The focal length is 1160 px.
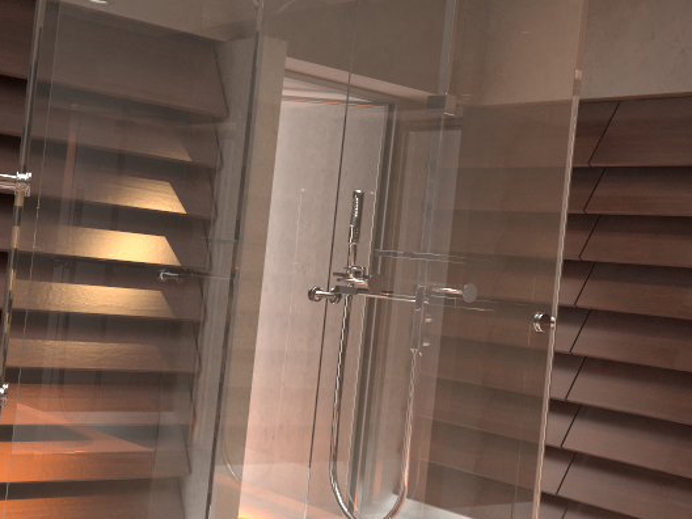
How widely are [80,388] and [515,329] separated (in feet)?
3.61

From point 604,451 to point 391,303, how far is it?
2336 millimetres

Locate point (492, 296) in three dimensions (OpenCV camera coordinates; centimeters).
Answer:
(32, 8, 256)

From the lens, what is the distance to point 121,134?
117 inches

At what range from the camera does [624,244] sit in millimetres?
4479

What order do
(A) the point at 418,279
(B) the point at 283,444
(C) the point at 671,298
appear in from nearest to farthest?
(B) the point at 283,444 < (A) the point at 418,279 < (C) the point at 671,298

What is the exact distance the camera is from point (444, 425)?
2.49 metres

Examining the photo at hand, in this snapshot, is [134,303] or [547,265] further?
[134,303]

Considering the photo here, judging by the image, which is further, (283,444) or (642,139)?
(642,139)

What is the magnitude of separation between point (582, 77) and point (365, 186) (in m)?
2.70

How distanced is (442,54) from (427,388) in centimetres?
71

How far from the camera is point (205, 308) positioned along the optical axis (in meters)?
3.14

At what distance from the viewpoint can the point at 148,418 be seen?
3.06 metres

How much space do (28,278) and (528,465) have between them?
1.22 m

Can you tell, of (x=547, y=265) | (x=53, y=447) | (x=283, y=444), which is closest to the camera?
(x=283, y=444)

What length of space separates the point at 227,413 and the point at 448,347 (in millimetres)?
559

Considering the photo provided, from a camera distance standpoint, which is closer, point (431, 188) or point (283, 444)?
point (283, 444)

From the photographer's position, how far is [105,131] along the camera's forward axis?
2.94 m

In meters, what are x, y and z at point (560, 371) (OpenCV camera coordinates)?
(0.88, 0.46, 4.71)

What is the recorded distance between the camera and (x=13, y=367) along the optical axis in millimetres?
2382

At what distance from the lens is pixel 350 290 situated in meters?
2.31

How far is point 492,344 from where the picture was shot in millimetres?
2569

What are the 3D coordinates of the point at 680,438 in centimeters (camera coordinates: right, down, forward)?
(124, 66, 423)
